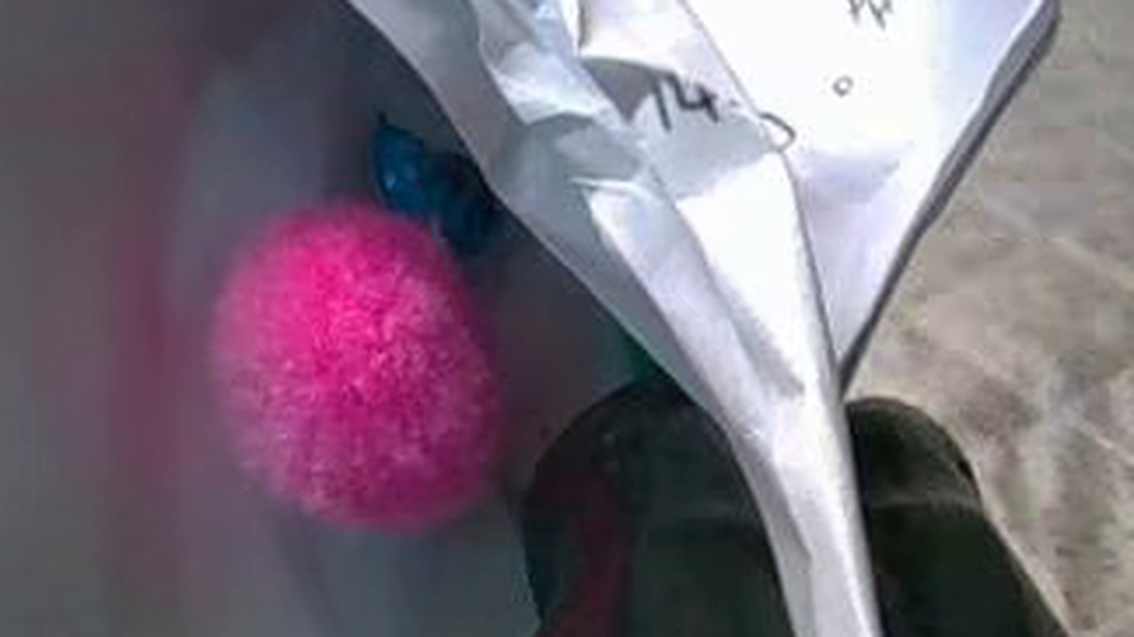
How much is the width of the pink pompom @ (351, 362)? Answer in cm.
2.0 centimeters
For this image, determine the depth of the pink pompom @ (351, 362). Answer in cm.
10.2 centimeters
